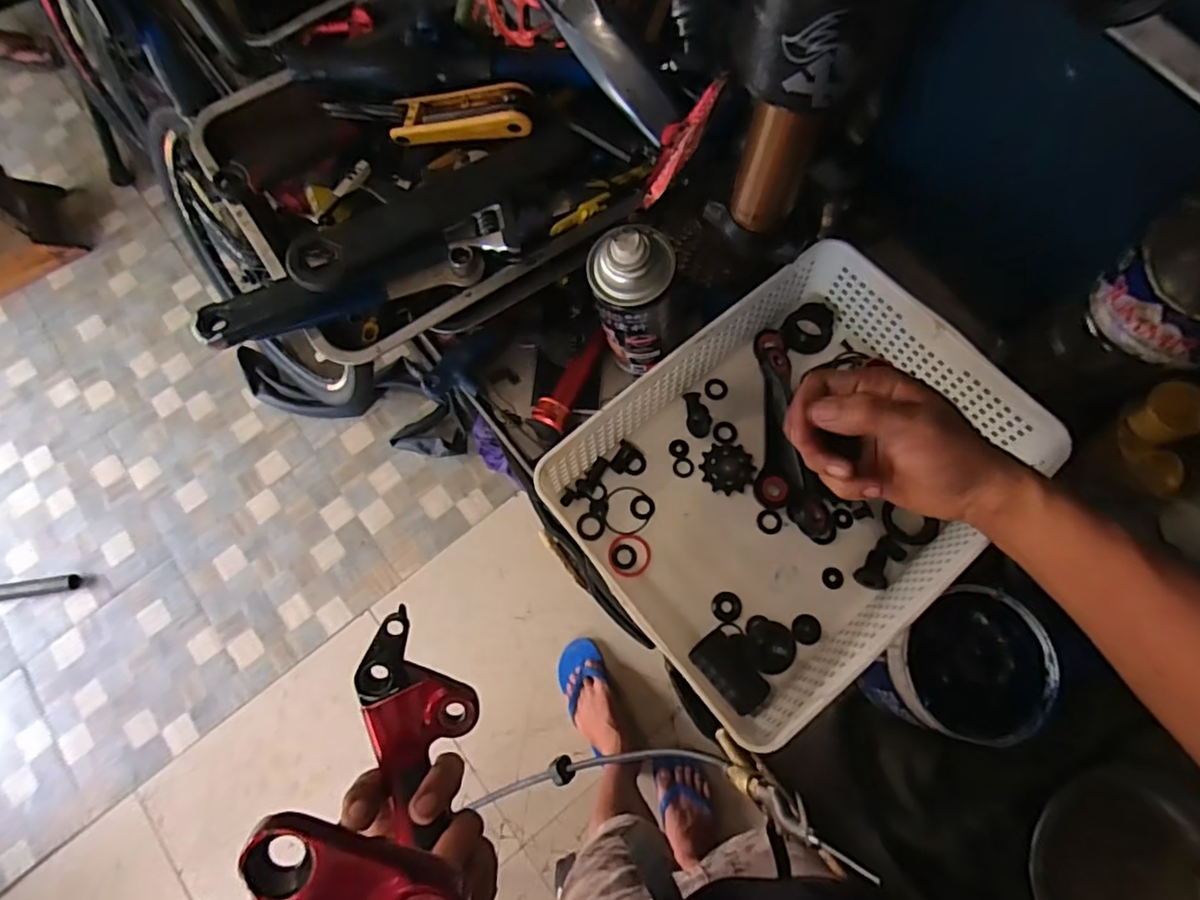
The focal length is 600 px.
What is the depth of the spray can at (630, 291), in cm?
46.2
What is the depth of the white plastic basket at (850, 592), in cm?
47.4
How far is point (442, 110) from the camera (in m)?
0.503
